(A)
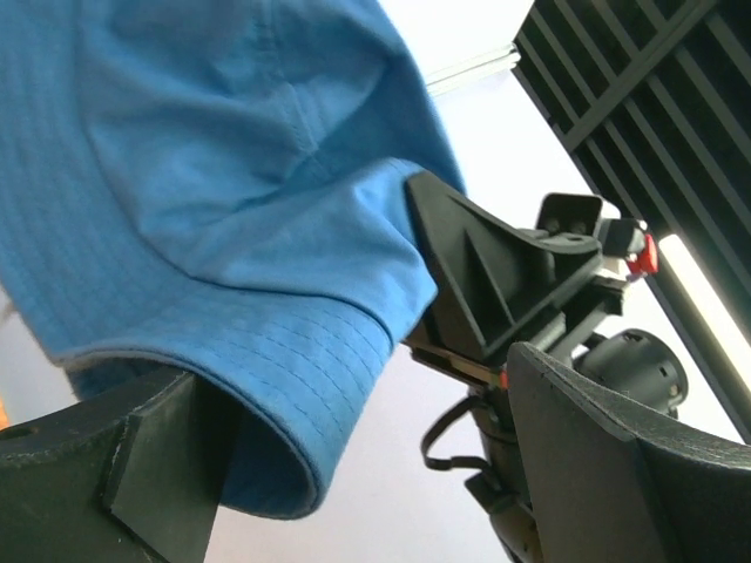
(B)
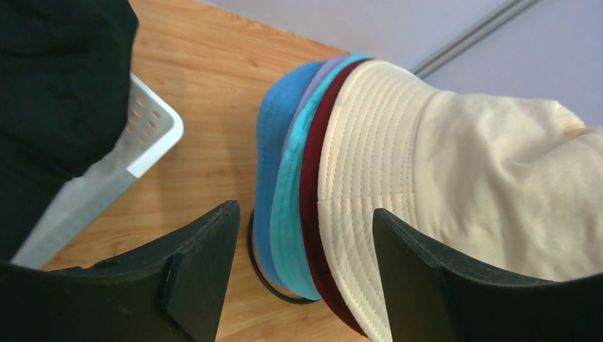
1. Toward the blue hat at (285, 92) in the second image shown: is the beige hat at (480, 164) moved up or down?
Up.
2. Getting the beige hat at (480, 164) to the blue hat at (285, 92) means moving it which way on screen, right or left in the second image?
Left.
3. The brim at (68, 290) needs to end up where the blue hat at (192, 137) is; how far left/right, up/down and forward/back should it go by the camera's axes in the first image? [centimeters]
3.0 centimeters right, 5.1 centimeters up, 2.0 centimeters forward.
